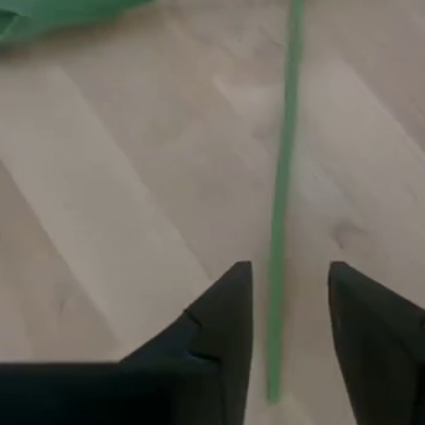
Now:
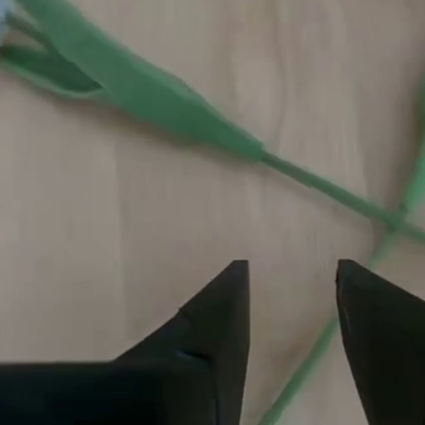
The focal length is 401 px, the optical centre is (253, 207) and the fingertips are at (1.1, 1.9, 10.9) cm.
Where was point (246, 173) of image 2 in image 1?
[163, 15]
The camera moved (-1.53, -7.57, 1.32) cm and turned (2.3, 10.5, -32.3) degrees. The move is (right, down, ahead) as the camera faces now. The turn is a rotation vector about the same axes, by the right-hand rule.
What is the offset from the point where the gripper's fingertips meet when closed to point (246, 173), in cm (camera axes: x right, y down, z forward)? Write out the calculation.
Same point in image 1: (163, 15)
Lens distortion: small
With the camera's turn undone = (163, 15) rotated by (-2.3, -10.5, 32.3) degrees = (205, -11)
Shift in y = -11 - 173 = -184 px
Pixels from centre = -11 - 207 = -218 px
Depth = (focal length * move down - pixels from centre * move ahead) / shift = (401 * (-7.57) - (-218) * 1.32) / (-184) = (-3035.57 - (-287.76)) / (-184) = -2747.81 / (-184) = 14.9 cm
Right of the camera = (x - centre x) * depth / focal length = (246 - 253) * 14.9 / 401 = -0.3 cm
Down from the camera = (y - centre y) * depth / focal length = (173 - 207) * 14.9 / 401 = -1.3 cm
From the fingertips = (right, down, depth) - fingertips = (-0.3, -1.3, 14.9) - (1.1, 1.9, 10.9) = (-1.4, -3.2, 4.0) cm
Between the fingers? no
